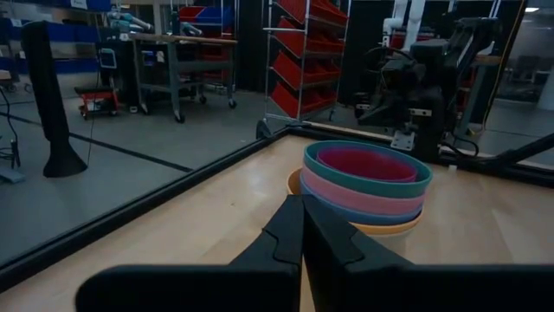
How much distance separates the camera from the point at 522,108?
4569mm

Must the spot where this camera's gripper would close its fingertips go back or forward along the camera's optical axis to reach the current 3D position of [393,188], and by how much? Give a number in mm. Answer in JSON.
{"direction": "forward", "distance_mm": 152}

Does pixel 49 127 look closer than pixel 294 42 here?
Yes

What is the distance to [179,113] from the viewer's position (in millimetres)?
3539

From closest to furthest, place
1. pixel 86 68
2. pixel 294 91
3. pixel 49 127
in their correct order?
pixel 49 127 → pixel 294 91 → pixel 86 68

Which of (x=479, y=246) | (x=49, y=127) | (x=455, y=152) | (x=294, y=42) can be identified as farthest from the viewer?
(x=294, y=42)

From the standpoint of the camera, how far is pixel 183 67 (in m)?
3.594

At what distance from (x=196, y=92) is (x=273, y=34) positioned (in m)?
2.115

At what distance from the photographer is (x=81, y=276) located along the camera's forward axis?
0.293 meters

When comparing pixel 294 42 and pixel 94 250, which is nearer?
pixel 94 250

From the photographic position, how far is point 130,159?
243.7cm

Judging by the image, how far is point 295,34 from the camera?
9.729 ft

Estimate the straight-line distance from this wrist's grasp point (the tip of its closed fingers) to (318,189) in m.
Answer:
0.190

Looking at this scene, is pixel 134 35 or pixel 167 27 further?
pixel 167 27

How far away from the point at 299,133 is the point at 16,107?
429.4cm

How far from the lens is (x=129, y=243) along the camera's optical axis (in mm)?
345

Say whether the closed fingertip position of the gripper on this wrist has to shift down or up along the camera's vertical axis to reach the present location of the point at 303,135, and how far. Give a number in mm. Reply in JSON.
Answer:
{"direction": "up", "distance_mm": 85}

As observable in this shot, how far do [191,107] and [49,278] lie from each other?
4268 mm

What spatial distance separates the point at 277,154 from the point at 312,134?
0.178 m

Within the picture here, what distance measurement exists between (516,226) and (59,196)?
89.93 inches

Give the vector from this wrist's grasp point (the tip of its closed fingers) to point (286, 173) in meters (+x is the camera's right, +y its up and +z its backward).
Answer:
(0.004, -0.011, -0.453)

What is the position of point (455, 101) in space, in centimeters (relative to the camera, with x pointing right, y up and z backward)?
(38.7, 12.5, -60.8)

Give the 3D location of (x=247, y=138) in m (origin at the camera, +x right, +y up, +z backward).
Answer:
(-0.359, 0.231, -3.157)

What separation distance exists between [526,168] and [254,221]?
646 millimetres

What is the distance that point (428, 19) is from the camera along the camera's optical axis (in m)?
3.028

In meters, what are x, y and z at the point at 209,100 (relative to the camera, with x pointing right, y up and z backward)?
(-1.231, 1.030, -4.922)

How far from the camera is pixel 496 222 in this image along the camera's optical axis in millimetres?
438
